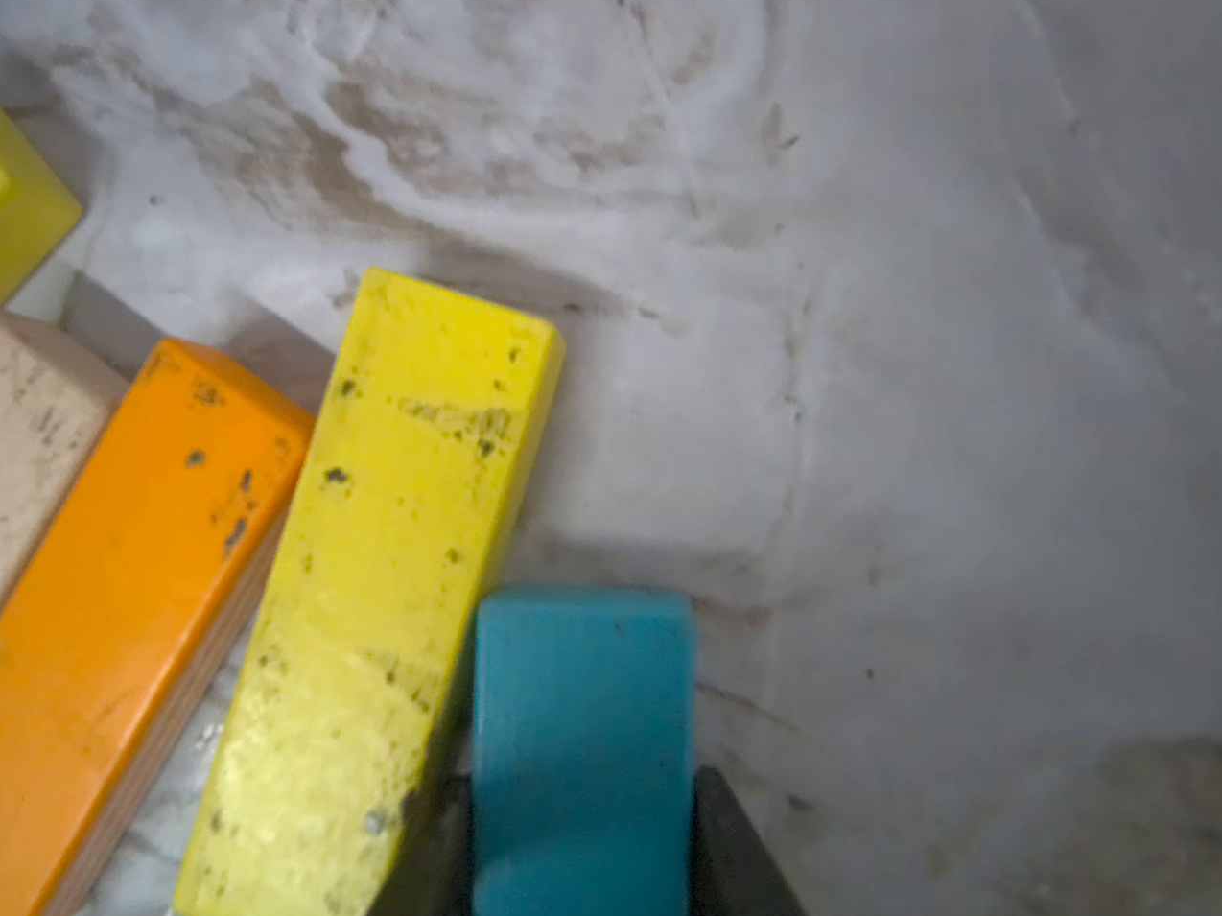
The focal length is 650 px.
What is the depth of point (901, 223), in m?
0.099
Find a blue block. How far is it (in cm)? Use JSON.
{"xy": [578, 668], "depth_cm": 8.3}
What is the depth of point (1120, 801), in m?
0.091
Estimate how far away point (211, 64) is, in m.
0.112
